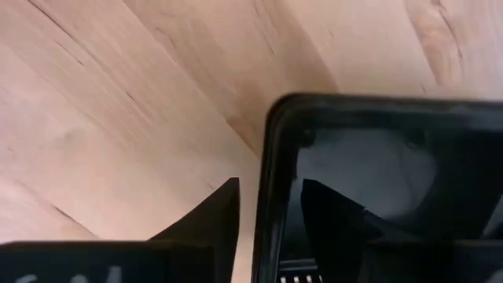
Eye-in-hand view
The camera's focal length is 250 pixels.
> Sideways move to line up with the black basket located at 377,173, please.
right by 5.7 cm
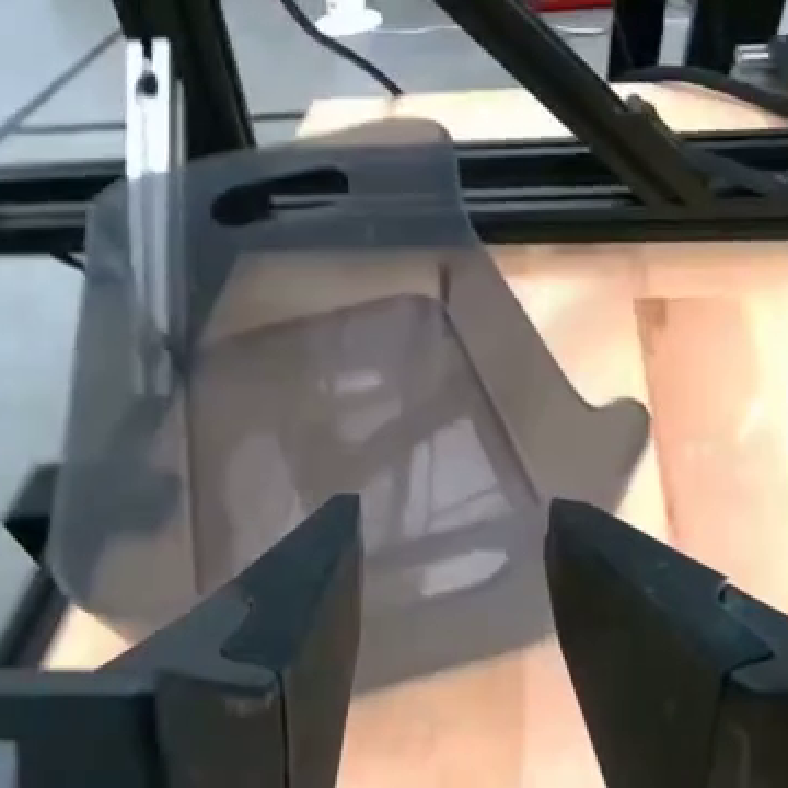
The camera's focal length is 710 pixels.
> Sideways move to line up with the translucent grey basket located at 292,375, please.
left by 5.6 cm
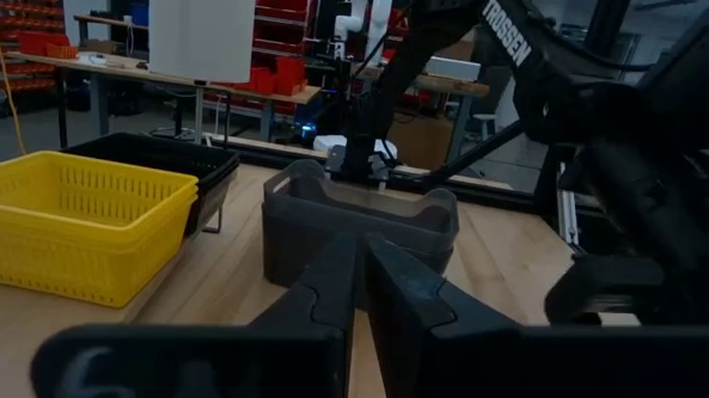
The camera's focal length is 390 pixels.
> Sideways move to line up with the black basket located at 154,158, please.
left by 22.1 cm
